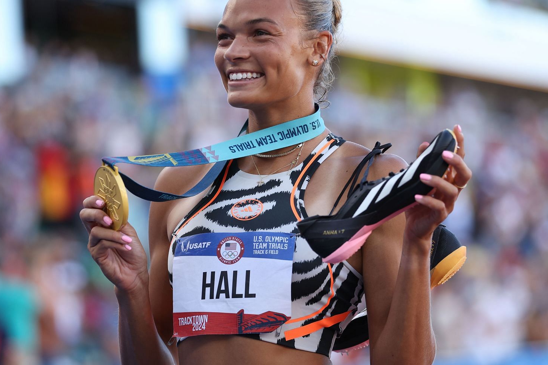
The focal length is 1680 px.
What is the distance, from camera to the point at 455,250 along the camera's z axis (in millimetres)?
4076

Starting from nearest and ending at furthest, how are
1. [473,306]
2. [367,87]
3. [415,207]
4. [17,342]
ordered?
[415,207] < [17,342] < [473,306] < [367,87]

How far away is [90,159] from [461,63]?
49.3 feet

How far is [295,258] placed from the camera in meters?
4.00

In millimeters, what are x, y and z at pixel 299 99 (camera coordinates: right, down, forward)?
(69, -221, 4490)

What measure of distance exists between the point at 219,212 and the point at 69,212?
11.7m

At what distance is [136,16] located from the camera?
65.5 feet

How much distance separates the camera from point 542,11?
3142 cm

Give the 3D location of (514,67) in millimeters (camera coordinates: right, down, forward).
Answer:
(4436, -2119, 31081)

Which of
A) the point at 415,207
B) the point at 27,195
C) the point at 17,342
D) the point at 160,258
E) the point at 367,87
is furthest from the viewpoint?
the point at 367,87

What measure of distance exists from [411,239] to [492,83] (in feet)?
94.6

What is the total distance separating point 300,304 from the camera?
159 inches

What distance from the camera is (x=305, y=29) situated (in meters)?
4.35

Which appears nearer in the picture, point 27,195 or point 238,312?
point 238,312

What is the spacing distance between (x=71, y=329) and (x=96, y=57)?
5898 mm

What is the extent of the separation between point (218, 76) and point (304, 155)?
625 inches

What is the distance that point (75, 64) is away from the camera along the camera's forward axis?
62.2 ft

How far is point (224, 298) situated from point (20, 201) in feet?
35.9

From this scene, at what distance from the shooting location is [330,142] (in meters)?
4.44

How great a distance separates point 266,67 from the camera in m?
4.23

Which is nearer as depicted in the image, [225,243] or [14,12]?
[225,243]

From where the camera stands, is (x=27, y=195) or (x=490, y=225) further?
(x=490, y=225)

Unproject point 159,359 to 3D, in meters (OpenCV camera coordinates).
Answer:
(-0.32, 0.49, 4.64)
